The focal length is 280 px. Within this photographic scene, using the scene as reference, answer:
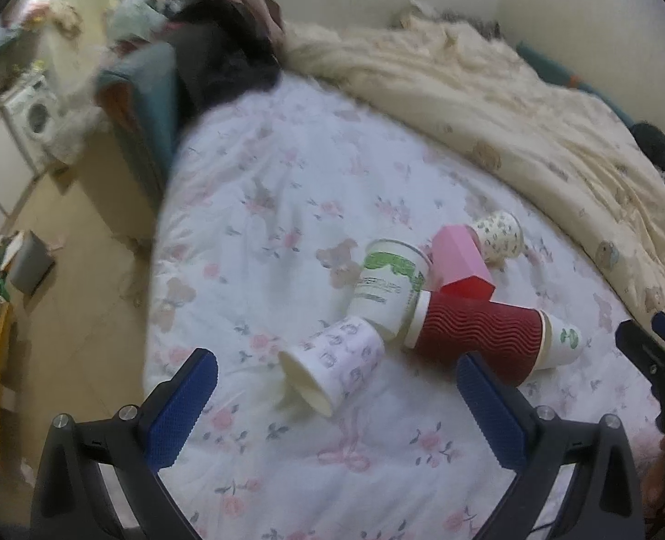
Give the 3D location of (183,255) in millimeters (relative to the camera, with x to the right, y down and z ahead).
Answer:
(-177, -17, 303)

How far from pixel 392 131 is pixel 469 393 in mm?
521

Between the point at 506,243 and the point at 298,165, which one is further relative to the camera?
the point at 298,165

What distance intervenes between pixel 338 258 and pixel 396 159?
234mm

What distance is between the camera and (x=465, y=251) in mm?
281

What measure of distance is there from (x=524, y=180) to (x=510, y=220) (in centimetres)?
15.6

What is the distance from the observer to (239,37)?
2.248ft

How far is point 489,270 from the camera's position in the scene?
0.34 metres

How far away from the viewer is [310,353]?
205 mm

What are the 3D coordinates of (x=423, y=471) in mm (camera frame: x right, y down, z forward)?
(84, 189, 205)

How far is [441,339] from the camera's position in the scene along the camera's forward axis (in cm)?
23.4

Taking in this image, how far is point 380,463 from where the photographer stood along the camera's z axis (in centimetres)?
20.9

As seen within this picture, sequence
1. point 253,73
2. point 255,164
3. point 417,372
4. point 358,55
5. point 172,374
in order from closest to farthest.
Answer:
point 172,374 → point 417,372 → point 255,164 → point 358,55 → point 253,73

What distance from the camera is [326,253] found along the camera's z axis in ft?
1.09

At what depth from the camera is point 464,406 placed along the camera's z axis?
0.792 feet

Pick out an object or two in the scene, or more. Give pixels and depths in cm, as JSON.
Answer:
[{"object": "floral bed sheet", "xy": [261, 458], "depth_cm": 20.1}, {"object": "lilac-print cup", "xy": [329, 367], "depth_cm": 19.9}, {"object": "green-logo white cup", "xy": [390, 284], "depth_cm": 24.9}]

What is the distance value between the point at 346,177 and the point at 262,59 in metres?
0.72

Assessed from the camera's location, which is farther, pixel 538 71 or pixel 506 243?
pixel 538 71
